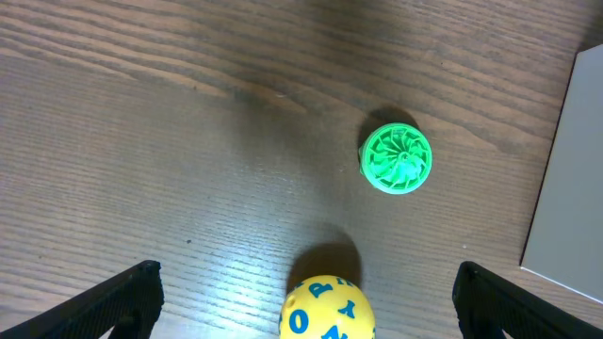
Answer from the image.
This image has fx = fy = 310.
[request] Is the gripper opening of 2.6cm too narrow to fit around the green round toy? Answer in JSON.
[reply] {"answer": true}
[request] Centring the green round toy horizontally in the frame: does it need to travel right or left? Answer in JSON.
[reply] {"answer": "left"}
[request] Direction in the image for moving the yellow ball to the green round toy? Answer up or down. Answer in JSON.
[reply] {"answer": "up"}
